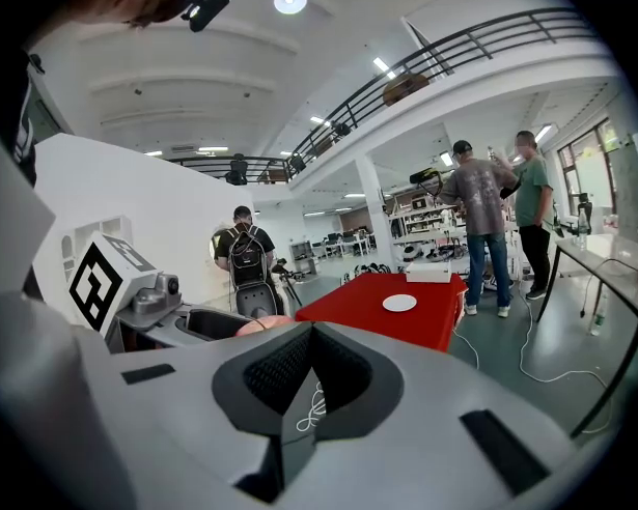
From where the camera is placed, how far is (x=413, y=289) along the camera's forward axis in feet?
2.49

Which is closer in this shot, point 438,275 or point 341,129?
point 438,275

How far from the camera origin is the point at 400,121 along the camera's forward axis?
1745 millimetres

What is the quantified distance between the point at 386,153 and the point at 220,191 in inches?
135.39

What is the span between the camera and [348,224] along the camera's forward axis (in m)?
6.96

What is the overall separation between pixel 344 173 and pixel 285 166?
2098 millimetres

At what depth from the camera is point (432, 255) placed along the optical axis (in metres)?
2.14

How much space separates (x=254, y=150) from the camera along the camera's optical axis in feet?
18.52

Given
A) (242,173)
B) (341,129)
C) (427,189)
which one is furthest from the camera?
(242,173)

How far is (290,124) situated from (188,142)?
4.09 meters

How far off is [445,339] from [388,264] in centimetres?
243.2

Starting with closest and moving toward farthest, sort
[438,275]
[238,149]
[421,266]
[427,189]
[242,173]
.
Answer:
[438,275] → [421,266] → [427,189] → [242,173] → [238,149]

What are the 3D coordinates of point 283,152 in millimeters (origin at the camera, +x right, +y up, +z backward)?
(-1620, 4700, -6324)

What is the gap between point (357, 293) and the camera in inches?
36.37

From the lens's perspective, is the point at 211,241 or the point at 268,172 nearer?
the point at 211,241

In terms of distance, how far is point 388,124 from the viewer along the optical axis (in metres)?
1.90

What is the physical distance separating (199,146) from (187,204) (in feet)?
18.01

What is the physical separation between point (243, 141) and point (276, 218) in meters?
3.78

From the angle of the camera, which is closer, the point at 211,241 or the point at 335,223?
the point at 211,241

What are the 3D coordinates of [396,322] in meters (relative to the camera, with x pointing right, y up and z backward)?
(0.301, -0.265, -0.551)

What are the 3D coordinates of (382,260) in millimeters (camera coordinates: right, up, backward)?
(1165, -110, -2780)

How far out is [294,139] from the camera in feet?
18.80

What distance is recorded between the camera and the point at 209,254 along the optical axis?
1.69 m
